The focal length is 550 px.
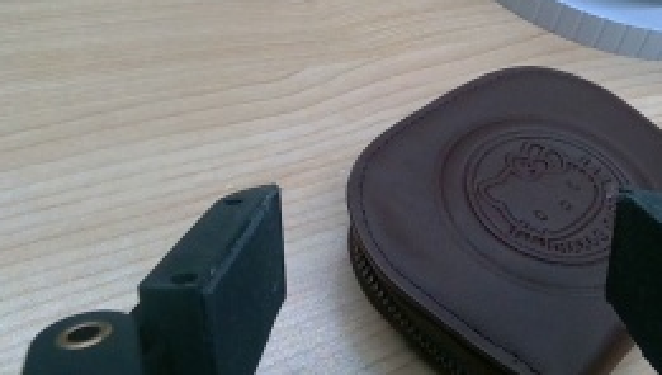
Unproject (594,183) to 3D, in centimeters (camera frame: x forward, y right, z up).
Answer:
(15.1, 7.6, 0.1)

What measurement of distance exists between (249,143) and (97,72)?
0.066 m

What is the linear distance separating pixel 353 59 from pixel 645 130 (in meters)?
0.115

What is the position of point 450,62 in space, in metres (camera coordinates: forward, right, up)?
(0.231, 0.051, 0.054)

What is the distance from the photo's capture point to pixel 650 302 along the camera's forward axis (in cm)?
8.2

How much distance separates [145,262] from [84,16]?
0.126 m

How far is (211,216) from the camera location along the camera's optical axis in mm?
90

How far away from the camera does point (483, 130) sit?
0.536ft

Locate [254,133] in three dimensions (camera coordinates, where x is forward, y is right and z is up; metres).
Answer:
(0.196, -0.026, 0.019)

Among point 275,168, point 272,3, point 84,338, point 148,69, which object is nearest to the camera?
point 84,338

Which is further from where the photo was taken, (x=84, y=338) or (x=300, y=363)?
(x=300, y=363)

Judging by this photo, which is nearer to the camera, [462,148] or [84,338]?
[84,338]

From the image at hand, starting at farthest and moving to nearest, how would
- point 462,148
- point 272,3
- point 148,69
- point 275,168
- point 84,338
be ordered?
point 272,3, point 148,69, point 275,168, point 462,148, point 84,338

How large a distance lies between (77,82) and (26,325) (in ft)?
0.313

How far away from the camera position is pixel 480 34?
0.247 m

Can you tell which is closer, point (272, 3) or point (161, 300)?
point (161, 300)

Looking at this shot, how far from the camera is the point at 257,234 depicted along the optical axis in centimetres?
8.9

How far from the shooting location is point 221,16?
0.793 feet

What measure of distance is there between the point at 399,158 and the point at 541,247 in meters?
0.046

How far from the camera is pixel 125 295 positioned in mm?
152

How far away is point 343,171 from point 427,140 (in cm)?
3.6

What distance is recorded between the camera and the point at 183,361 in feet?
0.240

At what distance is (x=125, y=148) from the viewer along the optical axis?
0.188m
